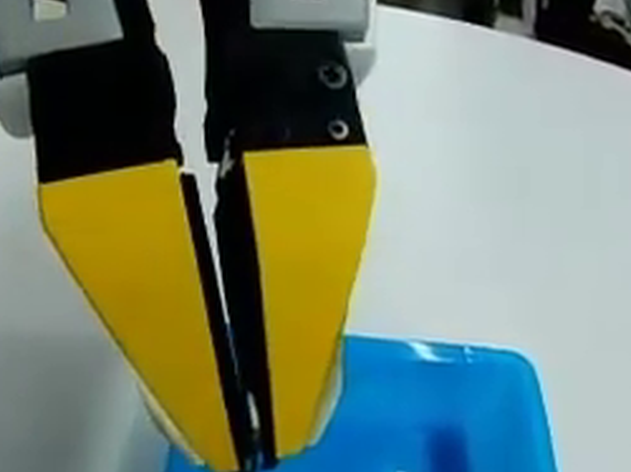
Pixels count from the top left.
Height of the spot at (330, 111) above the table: 15.2 centimeters.
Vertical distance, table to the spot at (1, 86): 15.6 centimeters.
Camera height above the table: 19.3 centimeters.
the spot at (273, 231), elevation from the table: 14.2 centimeters.
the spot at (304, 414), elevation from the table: 12.3 centimeters.
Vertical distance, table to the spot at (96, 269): 14.1 centimeters.
